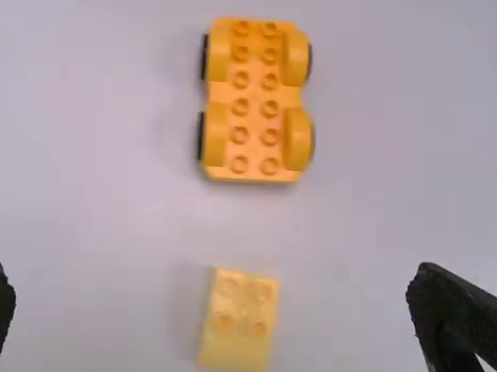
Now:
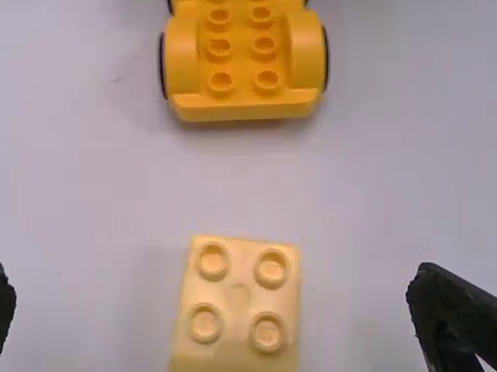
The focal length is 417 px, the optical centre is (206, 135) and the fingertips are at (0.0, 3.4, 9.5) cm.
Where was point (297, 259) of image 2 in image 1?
[277, 288]
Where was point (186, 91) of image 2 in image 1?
[216, 165]
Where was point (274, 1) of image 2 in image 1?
[280, 92]
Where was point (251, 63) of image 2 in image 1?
[261, 147]
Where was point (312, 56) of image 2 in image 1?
[302, 149]
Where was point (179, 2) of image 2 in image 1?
[212, 82]
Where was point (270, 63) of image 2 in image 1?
[273, 148]
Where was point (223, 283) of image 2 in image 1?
[234, 299]
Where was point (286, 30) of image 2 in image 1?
[288, 130]
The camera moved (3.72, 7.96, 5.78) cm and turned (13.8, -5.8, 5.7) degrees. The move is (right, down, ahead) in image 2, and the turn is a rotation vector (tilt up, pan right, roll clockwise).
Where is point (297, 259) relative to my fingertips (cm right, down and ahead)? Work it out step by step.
Match in image 1: (277, 288)
Lens distortion: small
Without the rotation = (277, 288) rotated by (-13.8, 5.8, -5.7) degrees = (357, 410)
Disparity in y = 410 − 259 = 151 px
Pixels from centre = 410 − 135 = 275 px
Depth = (focal length × move down − pixels from centre × move ahead) / disparity = (417 × 7.96 − 275 × 5.78) / 151 = (3319.32 − 1589.5) / 151 = 1729.82 / 151 = 11.5 cm
Right of the camera = (x − centre x) × depth / focal length = (297 − 206) × 11.5 / 417 = 2.5 cm
Down from the camera = (y − centre y) × depth / focal length = (259 − 135) × 11.5 / 417 = 3.4 cm
From the fingertips = (right, down, depth) − fingertips = (2.5, 3.4, 11.5) − (0.0, 3.4, 9.5) = (2.5, 0.0, 2.0) cm
Between the fingers? no
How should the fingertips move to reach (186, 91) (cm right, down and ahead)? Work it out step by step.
Match in image 1: (216, 165)
Lens distortion: small
Without the rotation = (216, 165) rotated by (-13.8, 5.8, -5.7) degrees = (268, 267)
Disparity in y = 267 − 91 = 176 px
Pixels from centre = 267 − 135 = 132 px
Depth = (focal length × move down − pixels from centre × move ahead) / disparity = (417 × 7.96 − 132 × 5.78) / 176 = (3319.32 − 762.96) / 176 = 2556.36 / 176 = 14.5 cm
Right of the camera = (x − centre x) × depth / focal length = (186 − 206) × 14.5 / 417 = -0.7 cm
Down from the camera = (y − centre y) × depth / focal length = (91 − 135) × 14.5 / 417 = -1.5 cm
From the fingertips = (right, down, depth) − fingertips = (-0.7, -1.5, 14.5) − (0.0, 3.4, 9.5) = (-0.7, -4.9, 5.0) cm
Between the fingers? no
